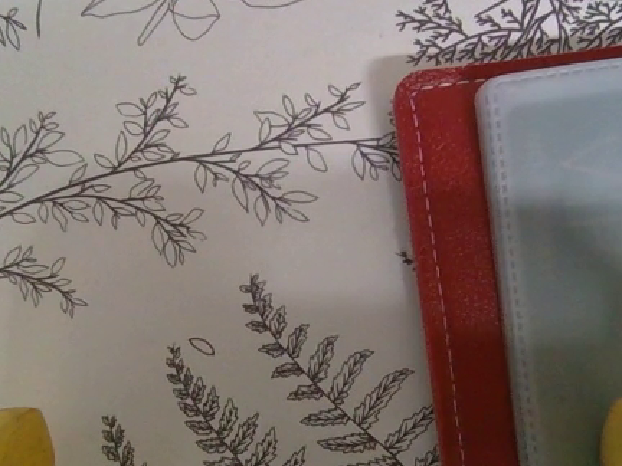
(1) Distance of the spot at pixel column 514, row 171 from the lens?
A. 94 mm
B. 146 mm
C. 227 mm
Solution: A. 94 mm
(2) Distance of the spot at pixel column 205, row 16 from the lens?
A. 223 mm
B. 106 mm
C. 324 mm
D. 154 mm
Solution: B. 106 mm
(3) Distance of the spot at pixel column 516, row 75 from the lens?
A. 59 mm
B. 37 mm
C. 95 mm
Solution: C. 95 mm
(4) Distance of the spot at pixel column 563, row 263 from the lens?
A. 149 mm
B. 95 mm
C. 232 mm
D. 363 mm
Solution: B. 95 mm
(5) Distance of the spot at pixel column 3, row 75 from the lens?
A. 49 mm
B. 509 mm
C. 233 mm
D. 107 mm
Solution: D. 107 mm
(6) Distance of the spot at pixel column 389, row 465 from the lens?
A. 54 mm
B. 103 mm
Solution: B. 103 mm
